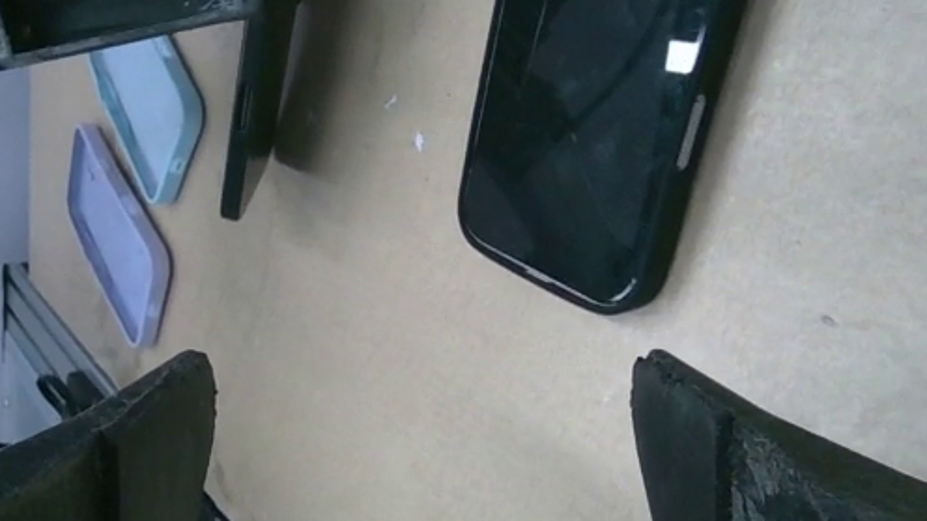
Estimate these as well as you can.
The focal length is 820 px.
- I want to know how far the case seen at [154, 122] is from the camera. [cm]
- Approx. 45.5 centimeters
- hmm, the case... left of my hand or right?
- Left
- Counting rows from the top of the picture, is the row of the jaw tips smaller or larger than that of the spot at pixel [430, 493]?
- Smaller
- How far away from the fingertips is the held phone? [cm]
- Approx. 16.8 centimeters
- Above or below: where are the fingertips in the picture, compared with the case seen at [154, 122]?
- Below
